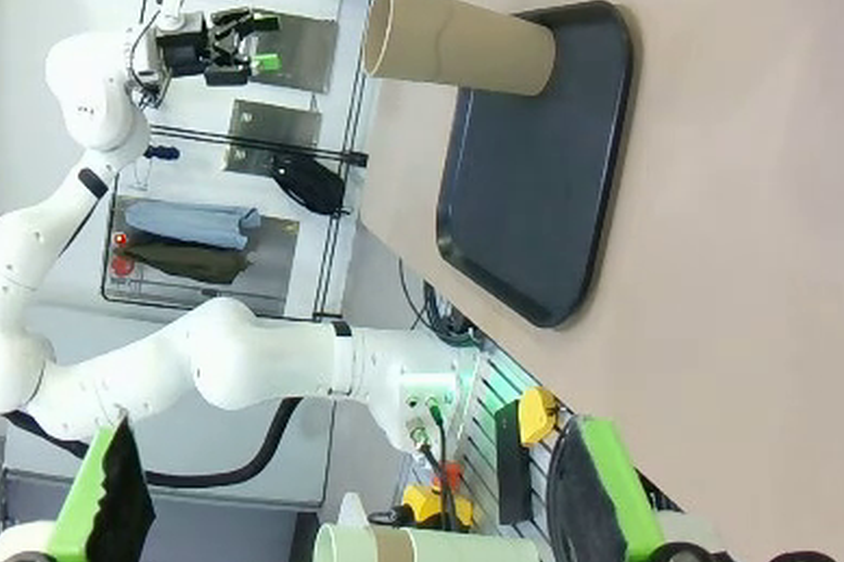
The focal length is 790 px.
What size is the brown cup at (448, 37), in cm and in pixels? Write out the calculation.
Actual span: about 16.7 cm
Endpoints: (368, 27), (553, 50)
Span in the image = sqrt((553 - 368)^2 + (50 - 27)^2) = 186 px
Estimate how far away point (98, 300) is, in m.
4.34
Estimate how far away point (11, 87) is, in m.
4.13
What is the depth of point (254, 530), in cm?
482.2
